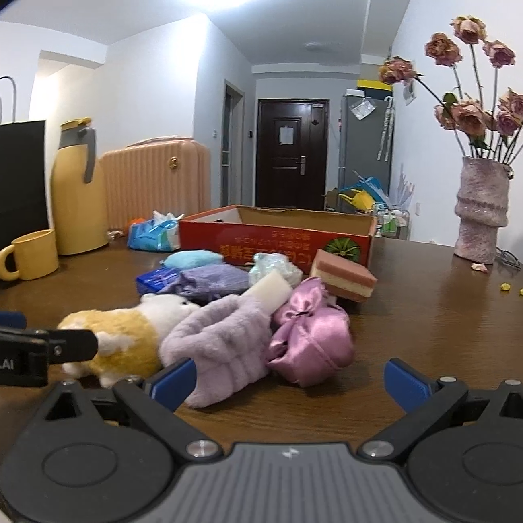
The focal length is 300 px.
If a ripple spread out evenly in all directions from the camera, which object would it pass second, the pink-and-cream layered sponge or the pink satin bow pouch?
The pink-and-cream layered sponge
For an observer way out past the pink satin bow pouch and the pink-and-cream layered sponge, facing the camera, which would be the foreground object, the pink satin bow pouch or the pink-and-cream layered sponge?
The pink-and-cream layered sponge
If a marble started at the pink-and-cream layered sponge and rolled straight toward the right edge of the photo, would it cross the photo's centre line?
No
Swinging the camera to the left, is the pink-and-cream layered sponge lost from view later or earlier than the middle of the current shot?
Earlier
